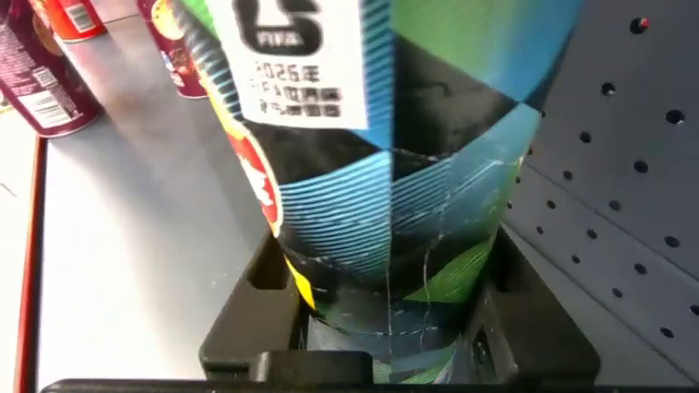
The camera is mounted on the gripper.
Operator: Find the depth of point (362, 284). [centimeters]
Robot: approx. 7.2 centimeters
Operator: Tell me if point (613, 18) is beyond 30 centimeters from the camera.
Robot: no
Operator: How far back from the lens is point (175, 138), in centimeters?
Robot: approx. 34.4 centimeters
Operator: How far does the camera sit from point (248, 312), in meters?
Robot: approx. 0.082 meters
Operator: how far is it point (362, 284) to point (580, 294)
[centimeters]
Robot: approx. 19.1 centimeters
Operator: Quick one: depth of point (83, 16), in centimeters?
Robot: approx. 52.8 centimeters
